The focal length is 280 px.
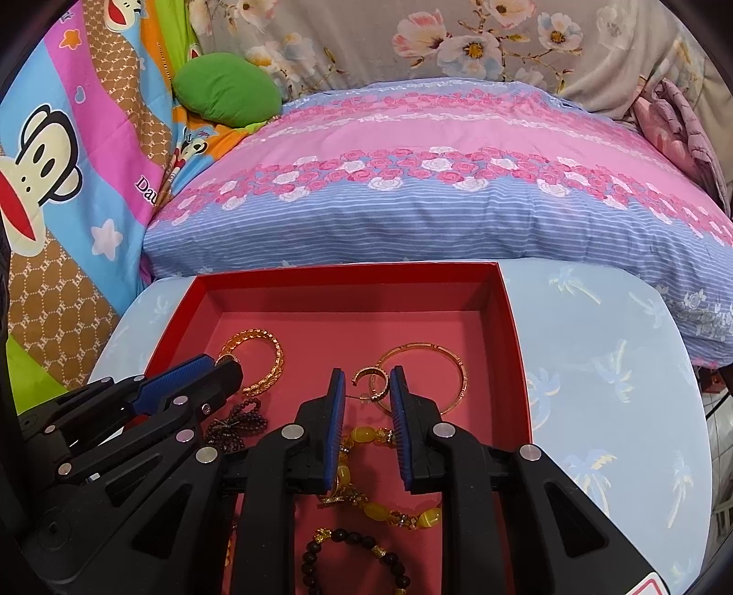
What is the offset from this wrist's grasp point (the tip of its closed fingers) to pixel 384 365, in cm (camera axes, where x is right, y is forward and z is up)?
(1.0, 5.8, -0.2)

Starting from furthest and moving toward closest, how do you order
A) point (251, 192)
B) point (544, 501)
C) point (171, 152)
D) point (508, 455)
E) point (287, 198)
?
point (171, 152) > point (251, 192) > point (287, 198) > point (508, 455) > point (544, 501)

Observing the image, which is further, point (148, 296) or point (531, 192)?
point (148, 296)

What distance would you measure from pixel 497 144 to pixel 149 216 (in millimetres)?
559

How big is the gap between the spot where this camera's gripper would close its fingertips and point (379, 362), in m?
0.06

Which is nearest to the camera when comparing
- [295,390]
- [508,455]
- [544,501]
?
[544,501]

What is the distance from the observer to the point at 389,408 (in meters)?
0.17

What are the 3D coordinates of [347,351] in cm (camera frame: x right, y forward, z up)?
(-1.5, 19.9, -3.1)

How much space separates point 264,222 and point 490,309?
0.25 meters

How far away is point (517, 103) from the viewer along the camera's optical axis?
519mm

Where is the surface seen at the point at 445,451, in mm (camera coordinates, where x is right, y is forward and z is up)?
(22, 71, -40)

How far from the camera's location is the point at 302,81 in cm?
73.6

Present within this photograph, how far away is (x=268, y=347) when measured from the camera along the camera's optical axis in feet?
0.69

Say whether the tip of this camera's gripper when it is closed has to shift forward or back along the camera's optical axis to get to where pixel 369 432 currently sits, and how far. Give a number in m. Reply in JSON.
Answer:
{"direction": "forward", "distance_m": 0.026}

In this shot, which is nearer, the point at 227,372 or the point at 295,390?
the point at 227,372

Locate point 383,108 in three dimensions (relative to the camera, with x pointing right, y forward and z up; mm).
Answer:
(35, 534, 459)

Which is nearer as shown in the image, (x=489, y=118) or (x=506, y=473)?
(x=506, y=473)

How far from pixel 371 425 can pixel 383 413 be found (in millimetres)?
11

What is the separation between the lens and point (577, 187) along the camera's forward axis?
0.25 m

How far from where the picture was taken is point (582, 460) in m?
0.12

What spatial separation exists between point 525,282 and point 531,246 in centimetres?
5.8

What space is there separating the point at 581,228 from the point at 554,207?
0.04 metres

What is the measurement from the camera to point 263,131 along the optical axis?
58.5 centimetres

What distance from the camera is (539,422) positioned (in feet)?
0.46

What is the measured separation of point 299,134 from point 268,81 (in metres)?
0.39

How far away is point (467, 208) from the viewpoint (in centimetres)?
24.6

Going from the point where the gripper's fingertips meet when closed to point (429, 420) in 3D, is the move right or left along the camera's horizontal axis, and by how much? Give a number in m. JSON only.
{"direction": "right", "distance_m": 0.019}
